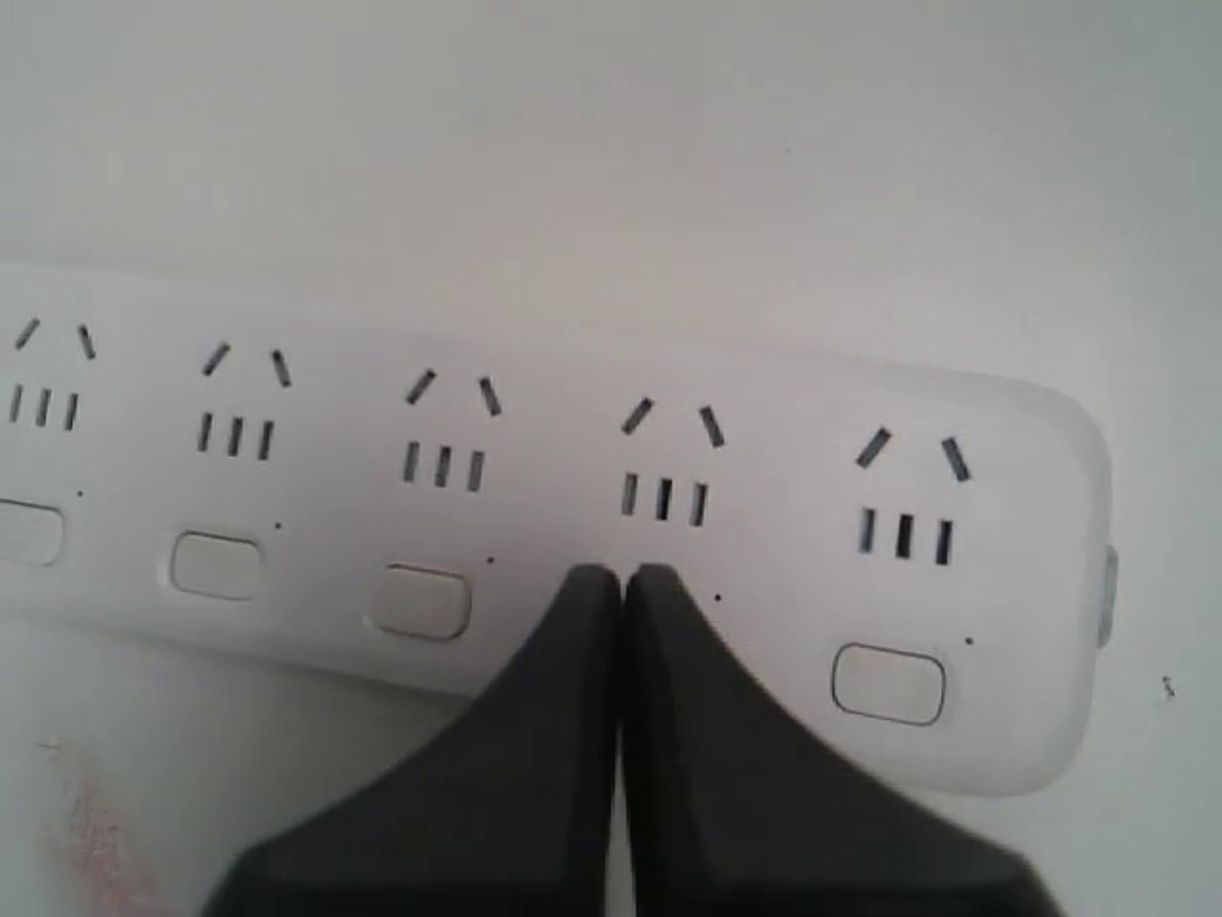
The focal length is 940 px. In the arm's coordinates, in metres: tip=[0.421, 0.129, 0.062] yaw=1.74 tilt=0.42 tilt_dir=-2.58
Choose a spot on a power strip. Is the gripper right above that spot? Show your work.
Power strip: pixel (358, 501)
Going straight down, the gripper lands at: (663, 608)
Error right in the image ~ -0.055 m
Error up in the image ~ 0.019 m
Image right, in the arm's axes = (cos(yaw), sin(yaw)) = (cos(1.74), sin(1.74)) = (-0.168, 0.986)
Image up, in the arm's axes = (-sin(yaw), cos(yaw)) = (-0.986, -0.168)
Move = error right * image right + error up * image up = -0.055 * (-0.168, 0.986) + 0.019 * (-0.986, -0.168) = (-0.009, -0.057) m
New position = tip + move = (0.421, 0.129) + (-0.009, -0.057) = (0.412, 0.072) m
Distance to move = sqrt((-0.009)**2 + (-0.057)**2) = 0.058 m
Lined up (within 0.02 m)? 0.058 >= 0.02, so no
